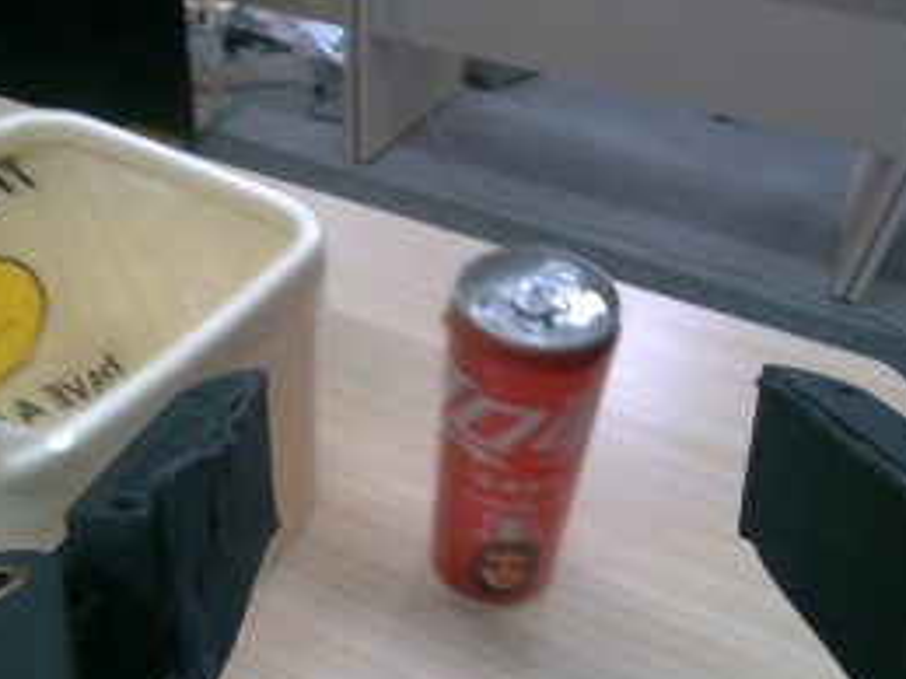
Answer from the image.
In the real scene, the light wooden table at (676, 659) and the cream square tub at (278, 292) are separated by 21.9 cm, point to point.
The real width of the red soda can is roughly 5.0 cm.
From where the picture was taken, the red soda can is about 24.6 cm away.
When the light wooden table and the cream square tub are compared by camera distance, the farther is the light wooden table.
